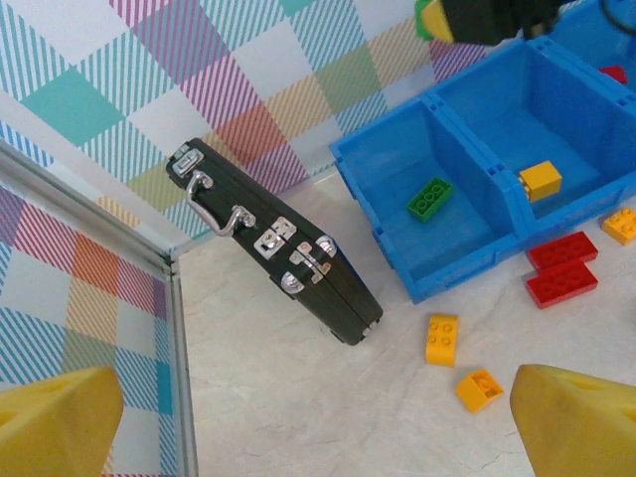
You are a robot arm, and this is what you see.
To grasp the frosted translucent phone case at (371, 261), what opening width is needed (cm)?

not in frame

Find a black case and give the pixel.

(288, 258)

